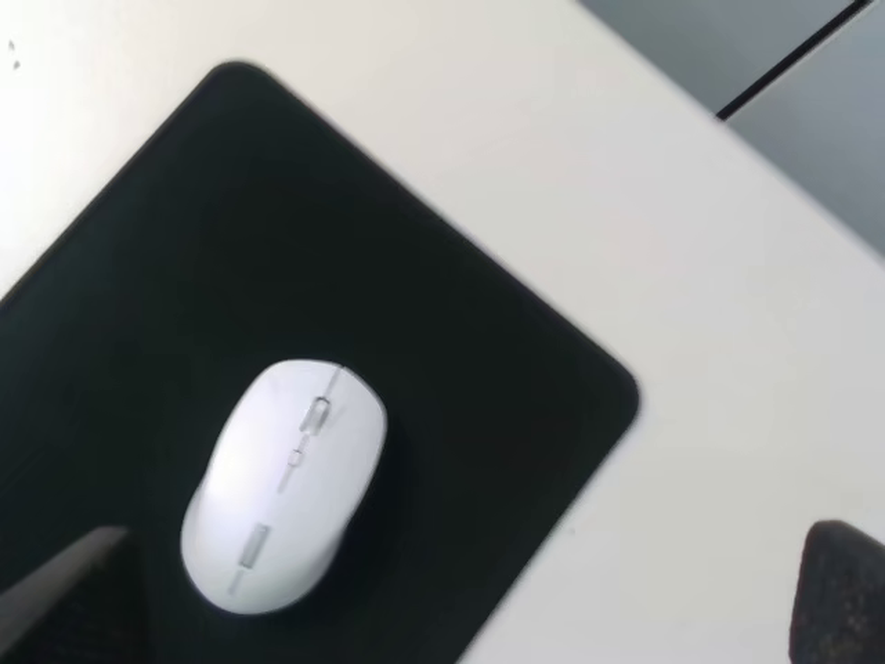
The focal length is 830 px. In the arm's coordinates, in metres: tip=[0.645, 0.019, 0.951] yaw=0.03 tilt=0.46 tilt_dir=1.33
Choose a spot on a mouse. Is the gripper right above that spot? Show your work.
Mouse: at (284, 484)
Going straight down, the gripper lands at: (378, 440)
Gap right in the image ≈ -0.036 m
Gap up in the image ≈ -0.014 m
Image right, in the arm's axes = (cos(yaw), sin(yaw)) = (cos(0.03), sin(0.03)) = (1.000, 0.030)
Image up, in the arm's axes = (-sin(yaw), cos(yaw)) = (-0.030, 1.000)
Move = gap right * image right + gap up * image up = -0.036 * (1.000, 0.030) + (-0.014) * (-0.030, 1.000) = (-0.036, -0.015) m
Goal = tip + move = (0.645, 0.019) + (-0.036, -0.015) = (0.609, 0.004) m
Length of the move = sqrt((-0.036)^2 + (-0.015)^2) = 0.039 m
Lined up (within 0.02 m)? 0.039 >= 0.02, so no
